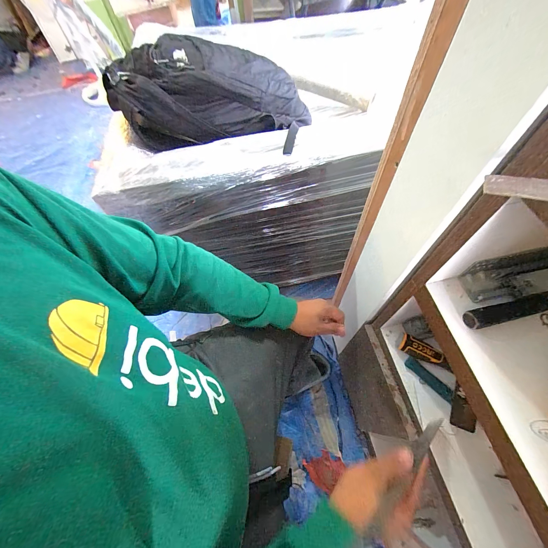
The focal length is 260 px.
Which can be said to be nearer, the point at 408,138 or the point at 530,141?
the point at 530,141

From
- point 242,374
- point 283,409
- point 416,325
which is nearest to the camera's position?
point 242,374

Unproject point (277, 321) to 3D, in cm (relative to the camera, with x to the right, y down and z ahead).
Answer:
(0.6, 9.0, 48.7)

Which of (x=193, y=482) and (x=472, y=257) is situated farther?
(x=472, y=257)

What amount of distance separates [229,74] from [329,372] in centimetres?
95.3

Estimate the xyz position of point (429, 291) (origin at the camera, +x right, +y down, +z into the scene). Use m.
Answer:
(0.228, 0.026, 0.374)

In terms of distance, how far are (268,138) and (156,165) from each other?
0.238 m

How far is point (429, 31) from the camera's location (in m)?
0.259

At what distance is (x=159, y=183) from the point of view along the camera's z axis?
511 mm

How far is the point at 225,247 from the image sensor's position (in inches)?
27.99

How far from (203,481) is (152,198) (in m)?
0.489

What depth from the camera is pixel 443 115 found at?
0.297 meters

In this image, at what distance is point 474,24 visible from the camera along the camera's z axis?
8.98 inches

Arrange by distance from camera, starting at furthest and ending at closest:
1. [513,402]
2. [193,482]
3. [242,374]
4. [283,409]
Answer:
[283,409]
[242,374]
[513,402]
[193,482]

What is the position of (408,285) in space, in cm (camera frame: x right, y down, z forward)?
(21.9, 1.9, 41.7)

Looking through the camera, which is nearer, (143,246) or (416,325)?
(143,246)

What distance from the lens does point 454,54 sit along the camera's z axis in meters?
0.246

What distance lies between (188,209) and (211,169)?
0.356ft

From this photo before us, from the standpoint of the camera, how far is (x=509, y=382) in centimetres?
31.5

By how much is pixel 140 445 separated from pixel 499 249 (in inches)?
17.70

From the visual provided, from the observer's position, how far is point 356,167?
551 mm

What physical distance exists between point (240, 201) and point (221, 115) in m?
0.202

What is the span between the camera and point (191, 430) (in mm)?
266
